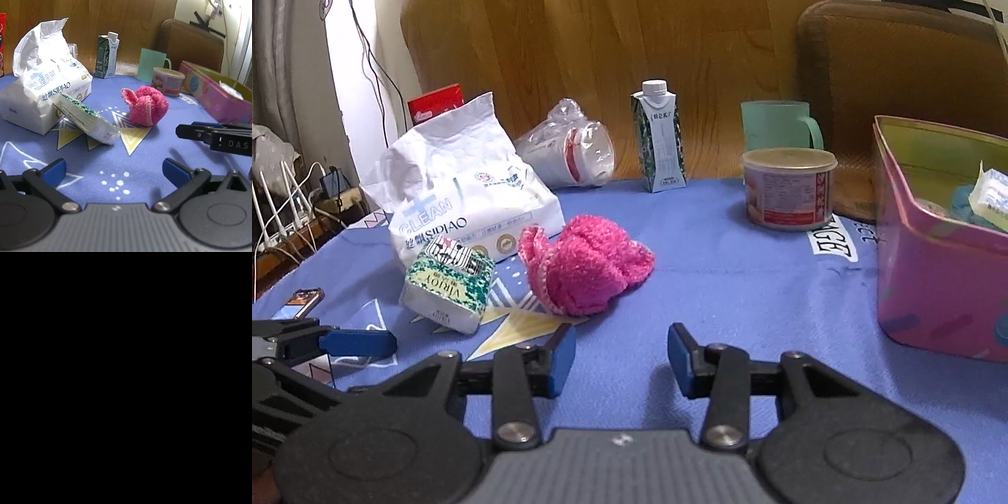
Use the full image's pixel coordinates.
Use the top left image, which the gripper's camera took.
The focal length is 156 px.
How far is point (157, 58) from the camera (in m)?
0.422
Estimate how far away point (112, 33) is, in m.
0.369
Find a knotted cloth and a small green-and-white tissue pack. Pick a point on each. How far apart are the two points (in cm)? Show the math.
Knotted cloth: pixel (144, 108), depth: about 20.9 cm
Small green-and-white tissue pack: pixel (86, 117), depth: about 15.2 cm
Difference in the image plane: about 7.0 cm
Depth difference = 20.9 - 15.2 = 5.7 cm
Distance = sqrt(difference in the image plane^2 + depth difference^2) = sqrt(7.0^2 + 5.7^2) = 9.0 cm
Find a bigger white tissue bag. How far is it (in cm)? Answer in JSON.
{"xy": [43, 86], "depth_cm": 17.6}
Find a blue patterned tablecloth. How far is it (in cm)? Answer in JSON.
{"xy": [91, 159], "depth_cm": 16.4}
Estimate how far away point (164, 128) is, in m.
0.238
